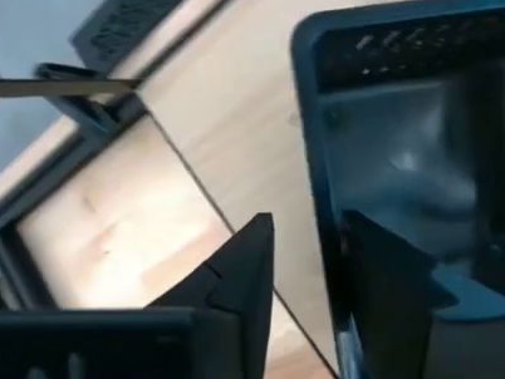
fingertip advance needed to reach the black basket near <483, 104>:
4.6 cm
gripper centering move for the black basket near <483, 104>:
6.6 cm right, then 2.5 cm up
